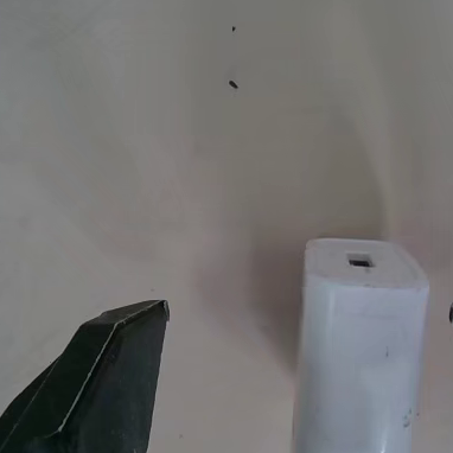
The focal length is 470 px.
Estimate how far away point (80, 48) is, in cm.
10.8
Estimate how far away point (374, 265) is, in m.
0.100
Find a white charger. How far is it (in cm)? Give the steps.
Pixel: (359, 370)
Opposite edges: (297, 367), (420, 376)
Apparent size = √((420 − 297)² + (376 − 367)²) = 123 px
Actual size ≈ 2.5 cm
Depth = focal length × actual size / apparent size = 470 × 2.5 / 123 = 9.6 cm
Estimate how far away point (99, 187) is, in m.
0.116
